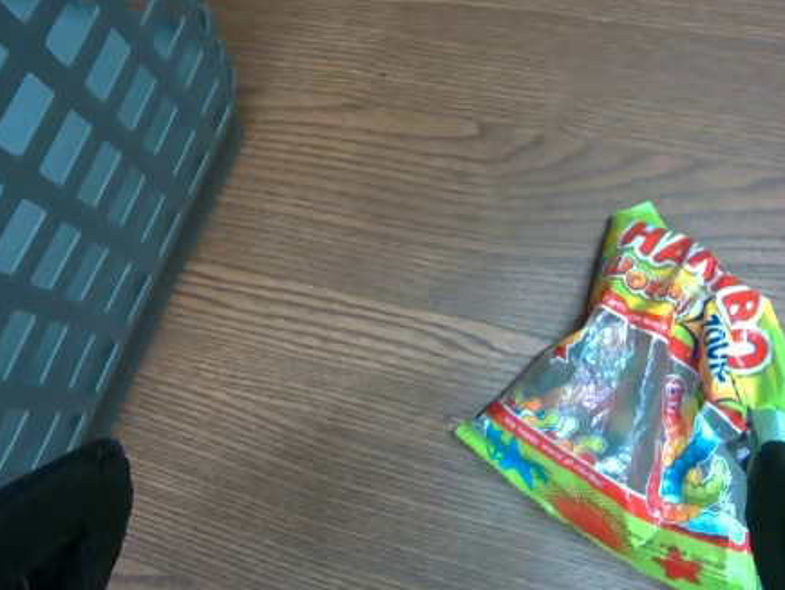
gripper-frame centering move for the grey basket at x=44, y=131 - 13.5 cm left, 2.5 cm up
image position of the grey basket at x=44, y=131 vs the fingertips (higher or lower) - higher
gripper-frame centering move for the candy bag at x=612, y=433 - 8.2 cm right, 11.4 cm down
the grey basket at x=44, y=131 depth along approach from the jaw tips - 13.3 cm
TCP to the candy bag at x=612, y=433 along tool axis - 13.6 cm
